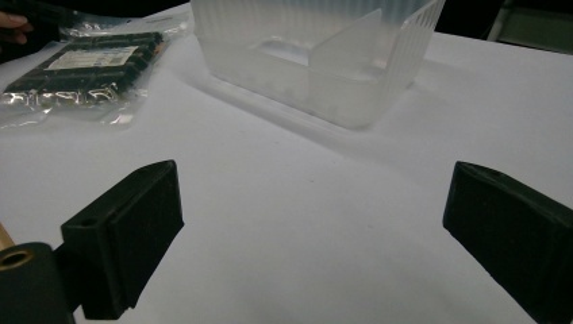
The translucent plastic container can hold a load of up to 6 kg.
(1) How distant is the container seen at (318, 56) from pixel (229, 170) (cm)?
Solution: 12.5 centimeters.
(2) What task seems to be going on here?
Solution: A gripper seems to be set up to handle items on a table, perhaps to put them in the plastic container.
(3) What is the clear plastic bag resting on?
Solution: The clear plastic bag is resting on a white table surface.
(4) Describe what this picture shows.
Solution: Two black gripper fingers reach over a white surface, with a translucent plastic container and a clear bag of dark items farther back.
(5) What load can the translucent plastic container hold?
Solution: It can hold up to 6 kg.
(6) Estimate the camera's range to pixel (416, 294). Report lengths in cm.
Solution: 15.7 centimeters.
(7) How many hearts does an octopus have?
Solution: Three hearts
